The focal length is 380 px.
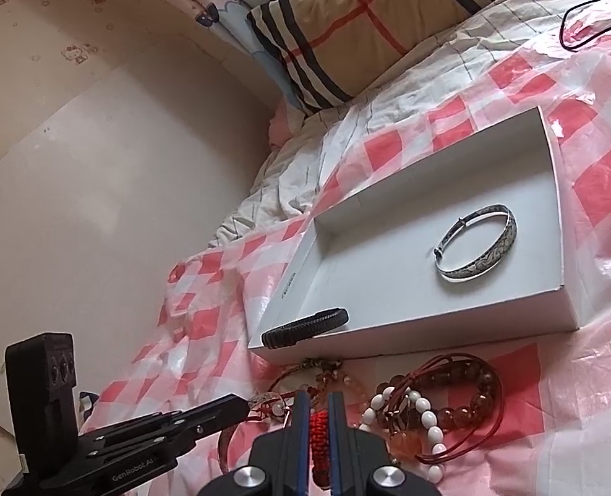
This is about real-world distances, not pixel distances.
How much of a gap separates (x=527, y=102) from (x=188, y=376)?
0.556 metres

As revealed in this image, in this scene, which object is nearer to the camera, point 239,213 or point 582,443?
point 582,443

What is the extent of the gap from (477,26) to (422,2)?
0.590 ft

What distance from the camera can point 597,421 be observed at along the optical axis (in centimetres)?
10.5

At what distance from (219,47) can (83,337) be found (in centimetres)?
109.6

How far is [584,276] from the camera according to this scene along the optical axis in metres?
0.165

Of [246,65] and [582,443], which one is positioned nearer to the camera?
[582,443]

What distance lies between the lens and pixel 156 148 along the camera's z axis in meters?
1.052

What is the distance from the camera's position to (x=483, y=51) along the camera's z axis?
55.4 centimetres

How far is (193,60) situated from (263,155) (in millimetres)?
475

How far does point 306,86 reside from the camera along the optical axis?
102.2 cm

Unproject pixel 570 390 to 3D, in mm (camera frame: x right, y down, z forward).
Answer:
(119, 59, 131)

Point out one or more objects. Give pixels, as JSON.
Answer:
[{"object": "red woven cord bracelet", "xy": [318, 443]}]

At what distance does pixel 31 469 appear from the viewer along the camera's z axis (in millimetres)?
147

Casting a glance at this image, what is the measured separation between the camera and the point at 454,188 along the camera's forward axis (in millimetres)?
326

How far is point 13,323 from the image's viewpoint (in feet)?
2.164

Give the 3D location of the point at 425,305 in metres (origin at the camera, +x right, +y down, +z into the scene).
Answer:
(0.085, 0.040, 0.260)

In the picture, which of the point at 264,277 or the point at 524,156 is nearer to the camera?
the point at 524,156
